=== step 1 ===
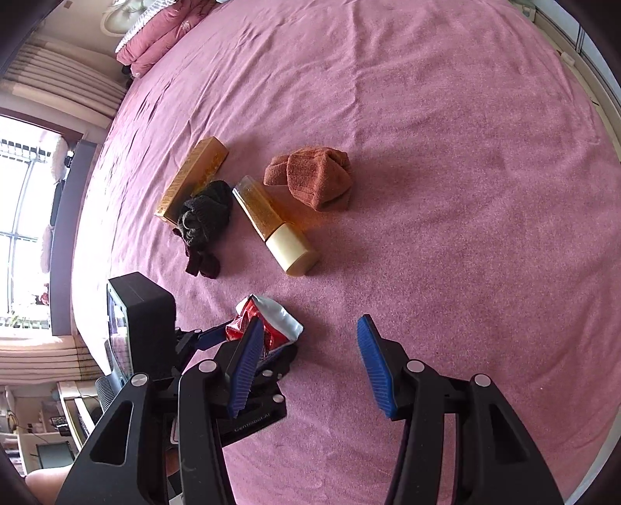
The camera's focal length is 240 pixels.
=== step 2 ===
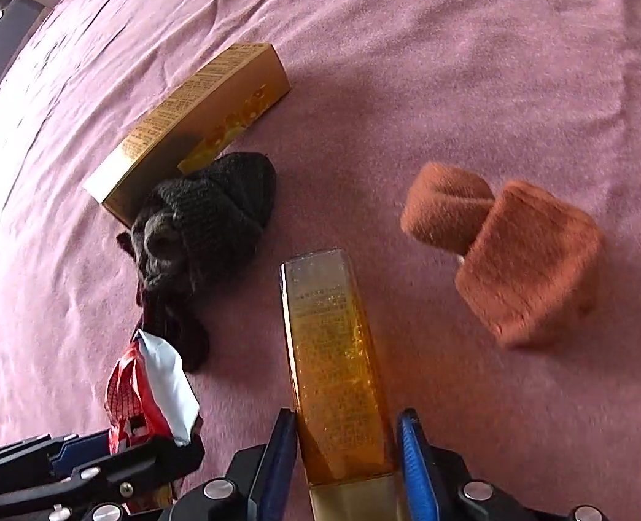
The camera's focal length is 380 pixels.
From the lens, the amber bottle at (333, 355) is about 0.122 m away.
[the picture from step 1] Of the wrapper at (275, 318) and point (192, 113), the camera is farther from point (192, 113).
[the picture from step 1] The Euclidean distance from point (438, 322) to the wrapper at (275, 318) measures 0.133 m.
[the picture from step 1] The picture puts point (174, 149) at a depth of 0.367 m.
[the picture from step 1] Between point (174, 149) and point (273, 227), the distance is 0.335 m.
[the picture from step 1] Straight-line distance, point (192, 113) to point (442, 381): 0.529 m.
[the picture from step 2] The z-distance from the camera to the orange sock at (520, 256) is 0.102 m.
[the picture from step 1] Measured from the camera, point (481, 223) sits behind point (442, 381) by 0.082 m.
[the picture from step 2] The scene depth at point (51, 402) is 0.241 m.
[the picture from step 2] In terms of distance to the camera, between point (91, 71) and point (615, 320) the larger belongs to point (91, 71).
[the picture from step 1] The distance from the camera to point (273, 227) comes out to 0.202 m.
